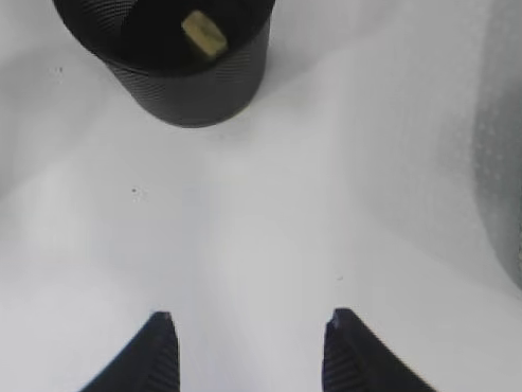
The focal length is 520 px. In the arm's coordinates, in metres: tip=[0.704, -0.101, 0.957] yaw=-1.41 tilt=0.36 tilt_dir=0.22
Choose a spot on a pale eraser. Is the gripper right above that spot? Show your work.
Pale eraser: pixel (203, 34)
Going straight down, the gripper lands at: (248, 242)
Error right in the image ≈ -0.021 m
Error up in the image ≈ 0.105 m
Image right, in the arm's axes = (cos(yaw), sin(yaw)) = (cos(-1.41), sin(-1.41)) = (0.160, -0.987)
Image up, in the arm's axes = (-sin(yaw), cos(yaw)) = (0.987, 0.160)
Move = error right × image right + error up × image up = -0.021 × (0.160, -0.987) + 0.105 × (0.987, 0.160) = (0.100, 0.038) m
New position = tip + move = (0.704, -0.101) + (0.100, 0.038) = (0.804, -0.063) m
Length of the move = √(0.100² + 0.038²) = 0.107 m
Lined up (within 0.02 m)? 0.107 ≥ 0.02, so no
